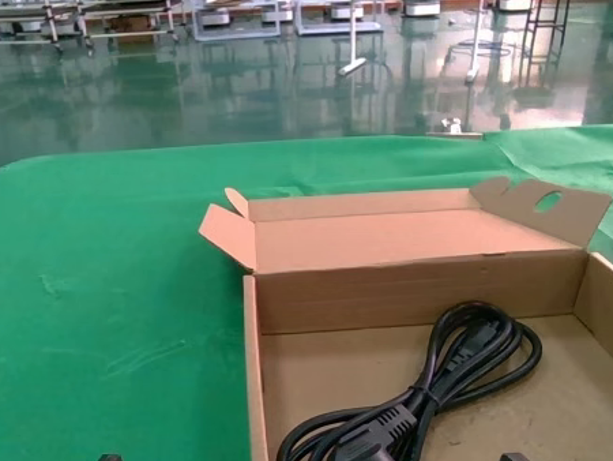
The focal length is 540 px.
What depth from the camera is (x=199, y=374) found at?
35.8 centimetres

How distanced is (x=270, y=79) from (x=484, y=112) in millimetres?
1563

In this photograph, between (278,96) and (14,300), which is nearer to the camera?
(14,300)

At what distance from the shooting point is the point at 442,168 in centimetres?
66.1

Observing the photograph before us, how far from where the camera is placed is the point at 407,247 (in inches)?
16.82

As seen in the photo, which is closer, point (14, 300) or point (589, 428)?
point (589, 428)

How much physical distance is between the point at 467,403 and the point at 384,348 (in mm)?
70

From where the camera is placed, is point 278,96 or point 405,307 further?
point 278,96

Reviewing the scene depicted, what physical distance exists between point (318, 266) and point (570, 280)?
18.8 centimetres

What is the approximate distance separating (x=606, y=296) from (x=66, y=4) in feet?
17.51

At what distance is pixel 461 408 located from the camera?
1.091 ft

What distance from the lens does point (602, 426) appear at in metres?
0.32

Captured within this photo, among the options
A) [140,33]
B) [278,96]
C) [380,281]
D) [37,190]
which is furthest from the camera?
[140,33]

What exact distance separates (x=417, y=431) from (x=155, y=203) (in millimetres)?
399

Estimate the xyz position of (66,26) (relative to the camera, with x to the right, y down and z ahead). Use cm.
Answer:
(-230.8, -195.6, 500.8)

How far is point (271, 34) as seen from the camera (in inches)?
198.34

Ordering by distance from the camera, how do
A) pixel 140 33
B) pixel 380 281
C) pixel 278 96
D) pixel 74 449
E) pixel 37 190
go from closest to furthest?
pixel 74 449 → pixel 380 281 → pixel 37 190 → pixel 278 96 → pixel 140 33

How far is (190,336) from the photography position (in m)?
0.39

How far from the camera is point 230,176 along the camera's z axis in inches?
25.70

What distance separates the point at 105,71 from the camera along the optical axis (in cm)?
425.7

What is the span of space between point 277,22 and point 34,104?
90.93 inches

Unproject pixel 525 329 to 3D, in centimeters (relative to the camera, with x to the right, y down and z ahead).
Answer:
(15.5, 7.0, 38.6)

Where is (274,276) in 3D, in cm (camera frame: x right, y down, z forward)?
(-2.3, 3.2, 37.4)
